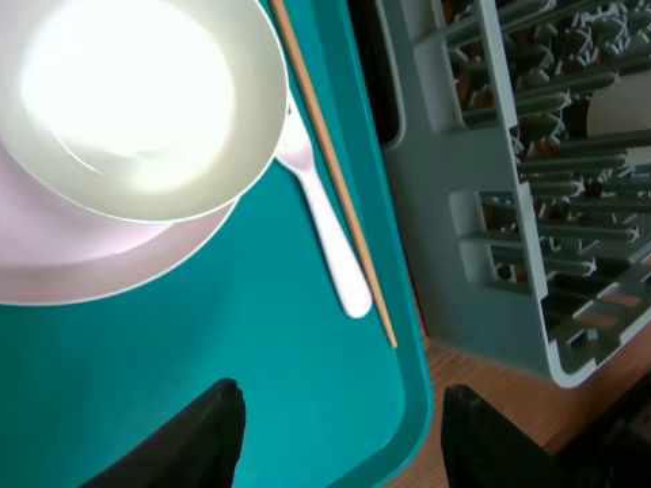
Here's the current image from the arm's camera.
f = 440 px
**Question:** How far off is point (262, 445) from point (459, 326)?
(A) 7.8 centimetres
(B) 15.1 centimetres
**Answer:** (B)

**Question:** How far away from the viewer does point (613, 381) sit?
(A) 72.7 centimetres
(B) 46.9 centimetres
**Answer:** (B)

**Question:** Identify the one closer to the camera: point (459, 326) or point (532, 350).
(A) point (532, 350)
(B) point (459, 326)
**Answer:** (A)

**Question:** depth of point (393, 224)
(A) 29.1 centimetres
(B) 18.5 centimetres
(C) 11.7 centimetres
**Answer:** (A)

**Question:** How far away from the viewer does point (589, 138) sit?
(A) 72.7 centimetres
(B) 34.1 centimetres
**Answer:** (B)

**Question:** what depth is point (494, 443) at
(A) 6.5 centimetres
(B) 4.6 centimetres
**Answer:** (A)

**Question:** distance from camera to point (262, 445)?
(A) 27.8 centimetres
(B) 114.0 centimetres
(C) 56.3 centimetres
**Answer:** (A)

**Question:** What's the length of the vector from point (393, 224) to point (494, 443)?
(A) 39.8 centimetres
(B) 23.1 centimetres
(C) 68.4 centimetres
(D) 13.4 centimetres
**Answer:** (B)

